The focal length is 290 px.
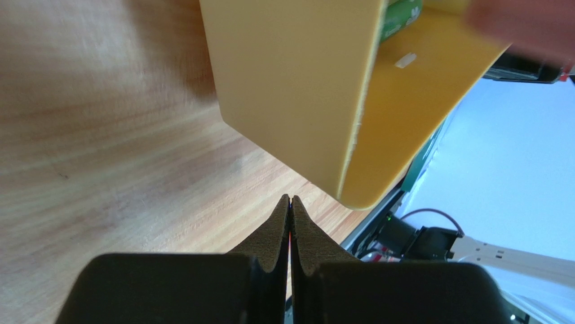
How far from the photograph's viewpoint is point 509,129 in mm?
606

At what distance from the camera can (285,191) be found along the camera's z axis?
210 mm

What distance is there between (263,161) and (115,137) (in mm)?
86

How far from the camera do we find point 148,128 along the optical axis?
10.2 centimetres

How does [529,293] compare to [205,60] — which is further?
[529,293]

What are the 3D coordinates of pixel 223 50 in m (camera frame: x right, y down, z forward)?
(-0.022, -0.036, 0.091)

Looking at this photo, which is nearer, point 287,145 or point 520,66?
point 287,145

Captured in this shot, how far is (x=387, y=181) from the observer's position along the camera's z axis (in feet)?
0.350

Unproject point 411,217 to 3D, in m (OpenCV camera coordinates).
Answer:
(0.341, 0.149, 0.825)

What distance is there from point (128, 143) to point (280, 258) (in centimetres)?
6.6

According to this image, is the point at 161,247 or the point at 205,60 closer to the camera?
the point at 205,60

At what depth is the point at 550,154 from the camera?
1.887 feet

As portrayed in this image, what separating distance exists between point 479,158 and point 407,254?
32.8 cm

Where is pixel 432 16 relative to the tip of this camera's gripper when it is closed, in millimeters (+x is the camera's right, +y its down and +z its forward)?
(94, -117, 43)

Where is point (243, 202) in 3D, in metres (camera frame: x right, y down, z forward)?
(-0.028, 0.022, 0.174)

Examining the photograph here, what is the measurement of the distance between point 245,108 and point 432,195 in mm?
806

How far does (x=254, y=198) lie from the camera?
0.595 feet

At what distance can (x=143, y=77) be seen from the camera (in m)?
0.092

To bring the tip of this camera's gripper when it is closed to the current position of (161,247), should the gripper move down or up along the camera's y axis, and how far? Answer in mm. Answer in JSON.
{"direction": "down", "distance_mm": 20}

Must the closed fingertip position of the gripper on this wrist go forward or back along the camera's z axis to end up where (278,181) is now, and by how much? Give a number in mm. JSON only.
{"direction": "forward", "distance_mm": 45}

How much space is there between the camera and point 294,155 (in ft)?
0.320

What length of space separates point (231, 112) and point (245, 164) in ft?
0.163

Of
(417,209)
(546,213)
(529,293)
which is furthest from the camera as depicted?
(417,209)

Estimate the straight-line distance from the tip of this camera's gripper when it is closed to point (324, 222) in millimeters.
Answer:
181

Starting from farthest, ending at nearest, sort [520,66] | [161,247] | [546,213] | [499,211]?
[499,211] → [546,213] → [520,66] → [161,247]

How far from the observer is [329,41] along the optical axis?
0.062 meters
